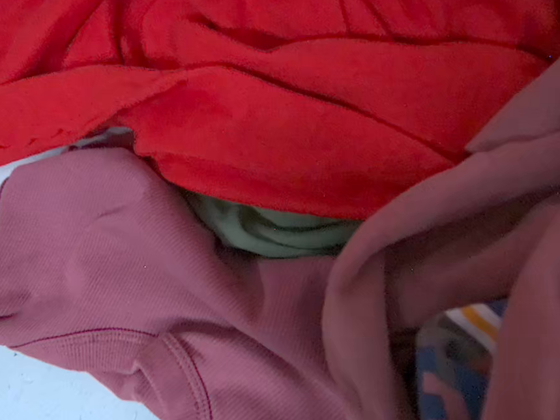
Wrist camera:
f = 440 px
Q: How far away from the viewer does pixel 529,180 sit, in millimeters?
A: 145
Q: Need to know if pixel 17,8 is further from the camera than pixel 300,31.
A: Yes.
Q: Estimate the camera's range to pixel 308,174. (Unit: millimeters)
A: 176
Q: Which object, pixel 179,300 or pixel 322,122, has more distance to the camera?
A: pixel 179,300
